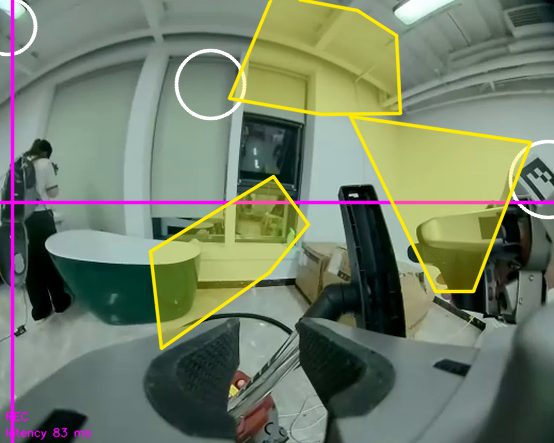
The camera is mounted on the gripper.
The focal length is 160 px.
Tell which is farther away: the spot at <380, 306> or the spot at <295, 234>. The spot at <295, 234>.
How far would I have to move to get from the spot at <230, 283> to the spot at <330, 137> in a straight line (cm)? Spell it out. One hundred ninety centimetres.
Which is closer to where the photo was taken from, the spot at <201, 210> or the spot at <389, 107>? The spot at <201, 210>.
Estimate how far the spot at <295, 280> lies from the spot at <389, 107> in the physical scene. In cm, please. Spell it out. Two hundred seventy-two centimetres.
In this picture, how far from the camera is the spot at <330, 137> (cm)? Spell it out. One hundred sixty-seven centimetres.
